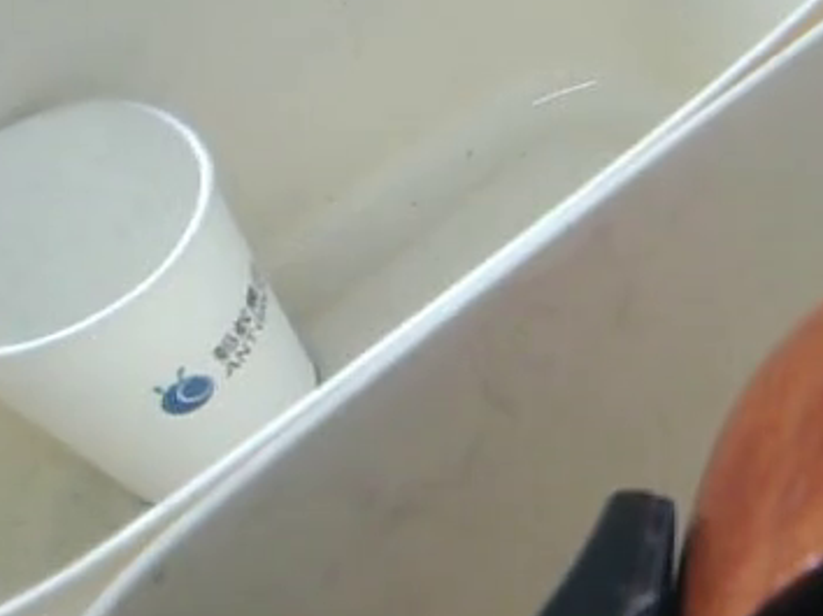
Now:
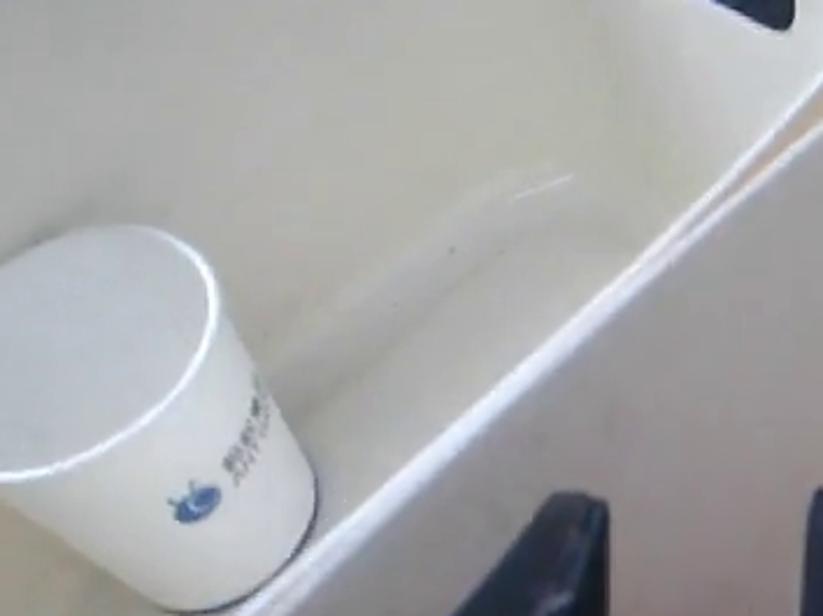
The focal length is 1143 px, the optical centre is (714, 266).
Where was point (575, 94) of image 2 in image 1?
out of view
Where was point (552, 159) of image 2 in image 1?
[578, 59]
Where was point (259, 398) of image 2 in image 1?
[255, 287]
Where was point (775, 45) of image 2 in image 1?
out of view
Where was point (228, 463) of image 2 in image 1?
[221, 353]
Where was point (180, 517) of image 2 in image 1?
[167, 406]
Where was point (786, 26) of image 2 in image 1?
out of view
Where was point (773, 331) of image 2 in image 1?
[810, 217]
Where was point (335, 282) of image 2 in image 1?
[346, 178]
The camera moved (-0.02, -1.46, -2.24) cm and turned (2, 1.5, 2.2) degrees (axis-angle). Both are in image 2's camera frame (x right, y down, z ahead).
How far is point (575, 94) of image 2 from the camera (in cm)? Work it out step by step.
Same point in image 1: out of view, so can't triangulate
Depth ≈ 36.9 cm
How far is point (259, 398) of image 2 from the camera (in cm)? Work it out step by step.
Same point in image 1: (255, 287)
Lens distortion: small
Corrected for the turn = (255, 287) rotated by (-2, -1.5, -2.2) degrees = (221, 346)
Shift in y = 346 - 398 = -52 px
Pixels from centre = 346 - 266 = 80 px
Depth = (focal length · move down - pixels from centre · move ahead) / shift = (1143 · (-1.46) - 80 · (-2.24)) / (-52) = (-1668.78 - (-179.2)) / (-52) = -1489.58 / (-52) = 28.6 cm
